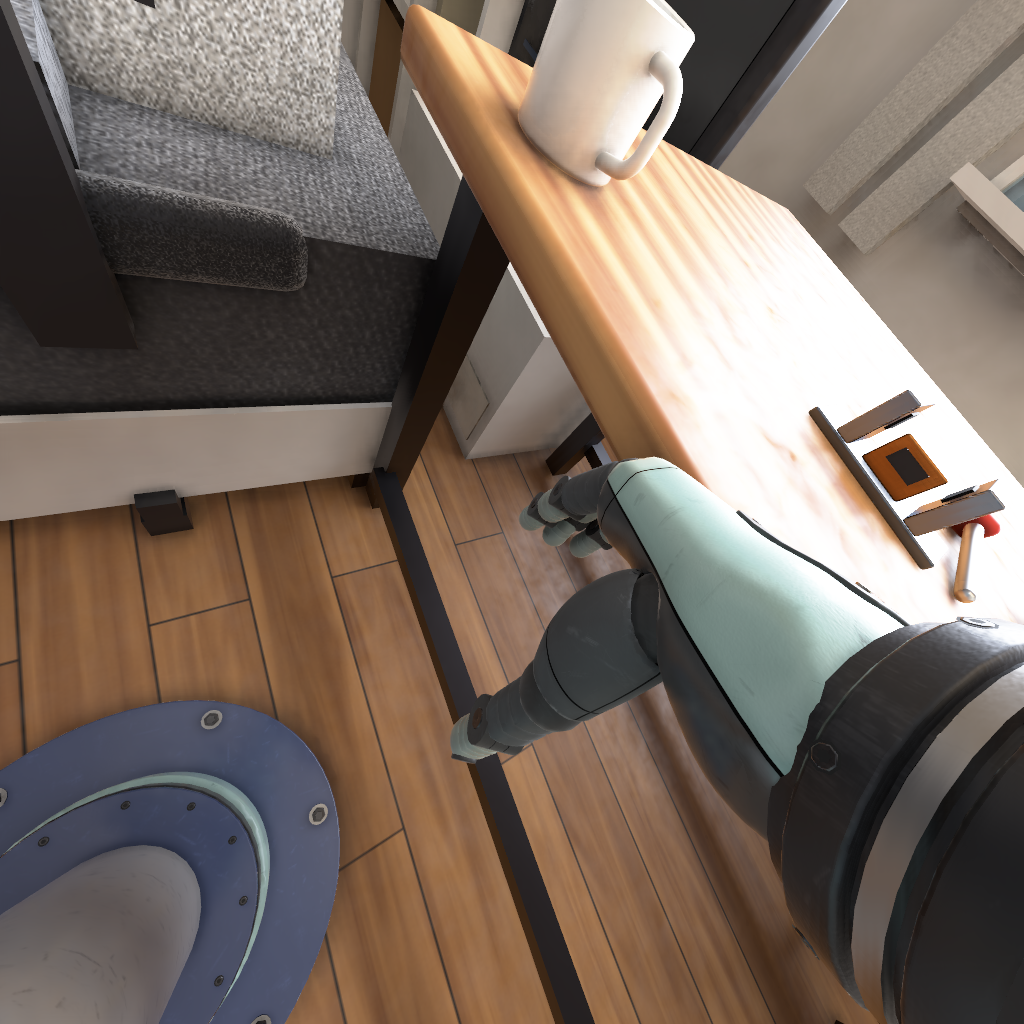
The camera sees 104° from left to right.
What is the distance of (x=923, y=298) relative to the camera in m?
1.688

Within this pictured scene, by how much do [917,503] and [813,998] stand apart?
1.234m

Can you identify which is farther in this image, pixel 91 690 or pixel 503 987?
pixel 503 987

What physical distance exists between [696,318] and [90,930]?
0.613m

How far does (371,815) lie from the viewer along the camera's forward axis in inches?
26.25

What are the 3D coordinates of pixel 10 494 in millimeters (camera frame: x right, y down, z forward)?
(-667, -23, 528)

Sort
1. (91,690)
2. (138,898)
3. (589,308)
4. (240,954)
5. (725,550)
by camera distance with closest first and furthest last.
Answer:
(725,550)
(589,308)
(138,898)
(240,954)
(91,690)

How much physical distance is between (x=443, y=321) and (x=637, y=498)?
456 millimetres

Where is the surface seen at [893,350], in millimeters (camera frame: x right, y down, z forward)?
(551, -233, 573)

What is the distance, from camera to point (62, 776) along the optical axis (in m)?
0.510

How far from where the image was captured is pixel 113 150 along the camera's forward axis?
357 mm

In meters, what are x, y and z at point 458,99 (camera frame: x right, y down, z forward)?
(-0.039, -0.302, 0.290)

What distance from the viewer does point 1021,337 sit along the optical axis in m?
1.506

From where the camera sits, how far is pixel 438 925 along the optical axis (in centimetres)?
64.4

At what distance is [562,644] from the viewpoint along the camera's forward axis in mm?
104

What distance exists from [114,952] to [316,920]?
0.386m

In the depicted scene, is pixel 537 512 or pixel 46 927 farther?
pixel 46 927

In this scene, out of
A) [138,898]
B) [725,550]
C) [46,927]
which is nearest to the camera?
[725,550]

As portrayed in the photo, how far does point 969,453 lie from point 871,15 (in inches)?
97.92

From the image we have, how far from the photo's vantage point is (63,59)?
1.161 feet

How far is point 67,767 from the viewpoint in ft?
1.691

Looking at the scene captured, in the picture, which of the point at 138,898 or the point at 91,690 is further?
the point at 91,690

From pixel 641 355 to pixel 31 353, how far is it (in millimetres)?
609
